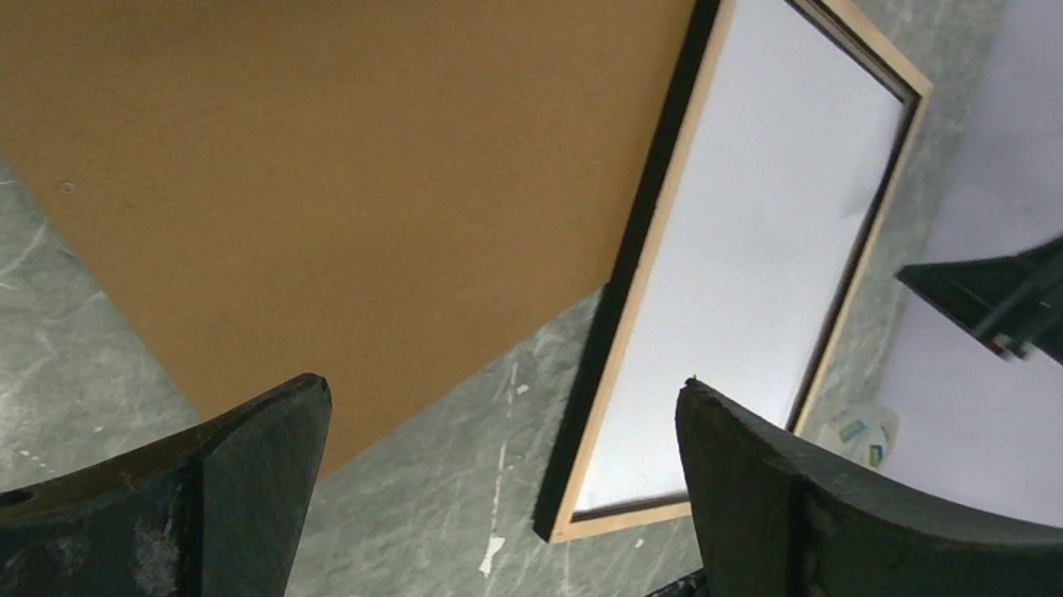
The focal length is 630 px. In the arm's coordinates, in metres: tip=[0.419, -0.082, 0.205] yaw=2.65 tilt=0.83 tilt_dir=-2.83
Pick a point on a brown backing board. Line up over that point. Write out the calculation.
Brown backing board: pixel (324, 147)
Spot straight below the gripper: (269, 245)
Offset right in the picture ≈ 0.029 m
Offset up in the picture ≈ 0.043 m
Picture right, in the arm's axes = (cos(yaw), sin(yaw)) = (cos(2.65), sin(2.65)) = (-0.882, 0.472)
Picture up, in the arm's axes = (-sin(yaw), cos(yaw)) = (-0.472, -0.882)
Move = offset right × picture right + offset up × picture up = 0.029 × (-0.882, 0.472) + 0.043 × (-0.472, -0.882) = (-0.046, -0.024) m
Target = tip + move = (0.419, -0.082) + (-0.046, -0.024) = (0.373, -0.106) m
Distance to move = √((-0.046)² + (-0.024)²) = 0.052 m
Lined up already (within 0.02 m)? 0.052 ≥ 0.02, so no
